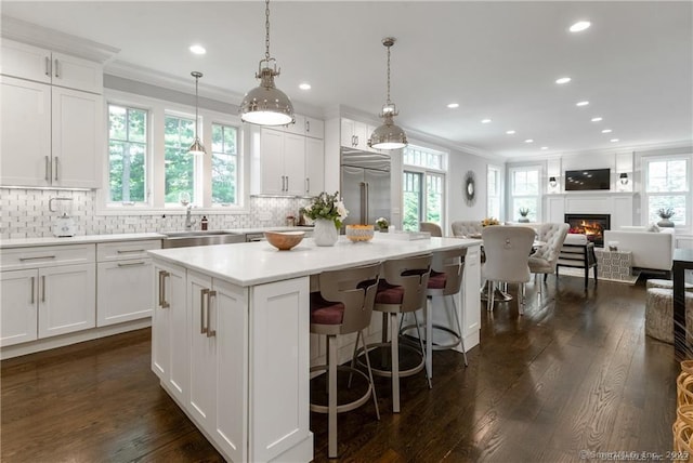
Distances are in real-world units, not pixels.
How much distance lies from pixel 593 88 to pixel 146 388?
233 inches

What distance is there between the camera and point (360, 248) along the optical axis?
2592 mm

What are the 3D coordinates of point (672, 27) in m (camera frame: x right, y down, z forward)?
(2.87, -1.79, 3.10)

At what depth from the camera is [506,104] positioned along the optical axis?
5383 millimetres

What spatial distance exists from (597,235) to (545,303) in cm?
628

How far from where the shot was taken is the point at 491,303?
436 cm

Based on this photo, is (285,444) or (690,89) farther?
(690,89)

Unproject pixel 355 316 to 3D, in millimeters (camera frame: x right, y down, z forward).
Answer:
(48, 442, 1834)

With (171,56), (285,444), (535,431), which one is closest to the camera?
(285,444)

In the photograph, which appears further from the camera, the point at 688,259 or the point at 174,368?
the point at 688,259

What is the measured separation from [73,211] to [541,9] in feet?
15.6

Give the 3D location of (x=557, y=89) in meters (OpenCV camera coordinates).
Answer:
(2.80, -1.90, 4.70)

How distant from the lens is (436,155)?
27.4ft

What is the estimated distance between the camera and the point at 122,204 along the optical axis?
4062 millimetres

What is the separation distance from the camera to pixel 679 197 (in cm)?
850

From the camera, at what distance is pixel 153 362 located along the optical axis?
2.40 metres

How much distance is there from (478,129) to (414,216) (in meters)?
2.18

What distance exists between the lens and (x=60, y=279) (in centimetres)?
308

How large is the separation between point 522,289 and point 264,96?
3.55m

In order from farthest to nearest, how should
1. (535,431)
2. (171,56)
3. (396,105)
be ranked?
(396,105), (171,56), (535,431)

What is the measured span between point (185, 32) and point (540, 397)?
13.2 feet

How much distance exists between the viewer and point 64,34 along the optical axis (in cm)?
318

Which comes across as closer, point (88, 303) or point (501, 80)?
point (88, 303)
